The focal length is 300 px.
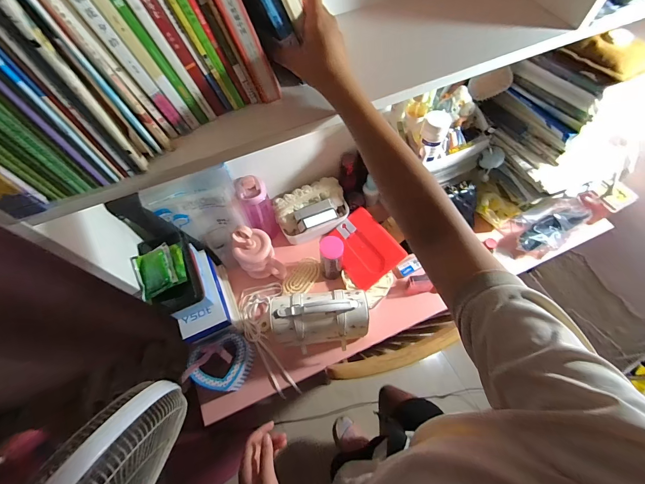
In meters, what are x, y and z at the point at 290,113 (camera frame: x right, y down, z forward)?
(-0.046, -0.184, 0.433)

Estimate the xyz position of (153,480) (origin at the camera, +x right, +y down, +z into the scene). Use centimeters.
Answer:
(-30.7, 43.2, 54.8)

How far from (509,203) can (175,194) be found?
0.851 metres

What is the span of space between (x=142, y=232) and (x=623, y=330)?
150.5 cm

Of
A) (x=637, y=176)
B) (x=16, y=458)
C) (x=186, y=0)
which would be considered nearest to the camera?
(x=186, y=0)

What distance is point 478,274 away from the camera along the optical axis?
0.268 meters

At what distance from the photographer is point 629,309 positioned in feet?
3.225

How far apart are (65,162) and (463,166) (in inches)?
32.00

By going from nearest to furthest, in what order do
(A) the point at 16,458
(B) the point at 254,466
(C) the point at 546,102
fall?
(B) the point at 254,466 < (A) the point at 16,458 < (C) the point at 546,102

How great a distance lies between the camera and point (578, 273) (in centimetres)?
108.4

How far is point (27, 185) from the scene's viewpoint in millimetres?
316

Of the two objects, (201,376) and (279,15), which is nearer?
(279,15)

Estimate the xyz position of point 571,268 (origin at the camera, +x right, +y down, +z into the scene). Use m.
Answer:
(0.902, 0.097, 1.094)

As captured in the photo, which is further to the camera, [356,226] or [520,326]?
[356,226]

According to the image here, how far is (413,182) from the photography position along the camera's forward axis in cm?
32.6

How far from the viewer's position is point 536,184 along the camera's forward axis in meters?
0.723

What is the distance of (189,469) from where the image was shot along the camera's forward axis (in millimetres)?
1335

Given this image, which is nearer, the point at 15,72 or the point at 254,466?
the point at 15,72

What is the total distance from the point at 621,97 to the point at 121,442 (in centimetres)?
126.0

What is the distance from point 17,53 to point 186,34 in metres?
0.148

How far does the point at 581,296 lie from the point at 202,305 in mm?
1307

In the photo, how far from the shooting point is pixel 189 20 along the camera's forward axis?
0.312 meters

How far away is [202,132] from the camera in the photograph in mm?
407
